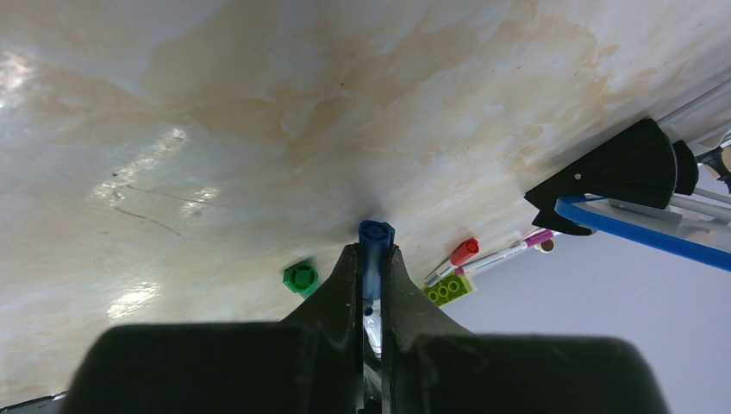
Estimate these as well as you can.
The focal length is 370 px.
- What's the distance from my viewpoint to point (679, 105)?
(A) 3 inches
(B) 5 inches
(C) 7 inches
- C
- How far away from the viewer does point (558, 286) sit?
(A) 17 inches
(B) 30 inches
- B
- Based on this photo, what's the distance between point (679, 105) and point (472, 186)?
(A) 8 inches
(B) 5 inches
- B
